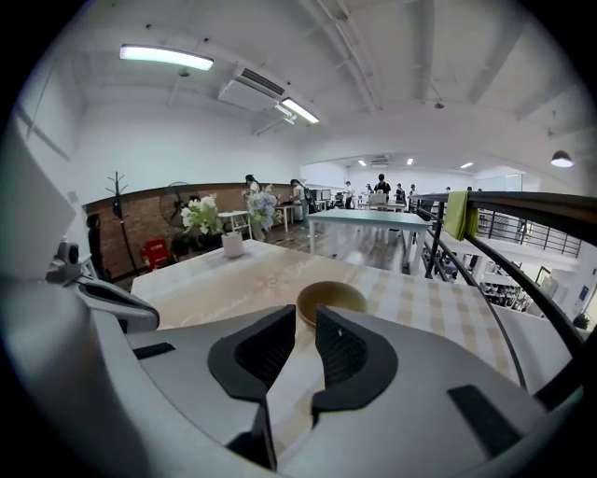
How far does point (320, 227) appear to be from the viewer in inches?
167.02

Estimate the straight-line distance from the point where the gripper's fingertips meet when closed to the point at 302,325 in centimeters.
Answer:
16.3

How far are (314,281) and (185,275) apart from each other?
1.430 ft

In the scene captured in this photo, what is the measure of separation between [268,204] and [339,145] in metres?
4.194

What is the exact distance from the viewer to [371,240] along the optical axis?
9.481 ft

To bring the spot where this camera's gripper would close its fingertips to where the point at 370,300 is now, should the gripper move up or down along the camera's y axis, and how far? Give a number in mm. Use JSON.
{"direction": "down", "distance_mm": 81}

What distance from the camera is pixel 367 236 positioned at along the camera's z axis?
124.96 inches

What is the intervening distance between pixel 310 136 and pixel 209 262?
483.9 cm

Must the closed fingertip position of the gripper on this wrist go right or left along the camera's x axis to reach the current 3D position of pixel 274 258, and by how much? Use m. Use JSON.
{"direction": "left", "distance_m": 0.109}

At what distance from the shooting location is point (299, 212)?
15.910 ft

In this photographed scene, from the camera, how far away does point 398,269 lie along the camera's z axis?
5.596ft

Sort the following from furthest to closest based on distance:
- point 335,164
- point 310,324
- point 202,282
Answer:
1. point 335,164
2. point 202,282
3. point 310,324

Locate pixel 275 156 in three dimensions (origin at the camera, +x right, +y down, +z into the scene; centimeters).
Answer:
(-87.2, -240.1, 369.5)

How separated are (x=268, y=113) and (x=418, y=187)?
500.8 centimetres

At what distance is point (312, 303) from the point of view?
247 mm

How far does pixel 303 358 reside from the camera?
0.560 ft

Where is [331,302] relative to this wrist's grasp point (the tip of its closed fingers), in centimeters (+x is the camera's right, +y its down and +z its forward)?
(5.7, 7.1, 15.1)

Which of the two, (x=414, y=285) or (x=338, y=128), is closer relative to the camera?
(x=414, y=285)

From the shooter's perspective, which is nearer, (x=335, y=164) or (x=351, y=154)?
(x=351, y=154)

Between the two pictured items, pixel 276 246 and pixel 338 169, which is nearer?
pixel 276 246

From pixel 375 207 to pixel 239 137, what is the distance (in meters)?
3.722

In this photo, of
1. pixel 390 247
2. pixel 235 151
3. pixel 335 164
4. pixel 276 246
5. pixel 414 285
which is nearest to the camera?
pixel 414 285

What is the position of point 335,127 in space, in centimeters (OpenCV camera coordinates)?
(85.9, -325.4, 342.9)

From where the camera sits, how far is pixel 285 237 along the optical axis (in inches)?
133.34

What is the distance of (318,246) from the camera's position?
271.9 cm

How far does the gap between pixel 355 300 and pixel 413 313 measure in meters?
0.132

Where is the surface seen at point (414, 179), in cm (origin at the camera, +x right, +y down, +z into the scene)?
(366.9, -200.9, 385.4)
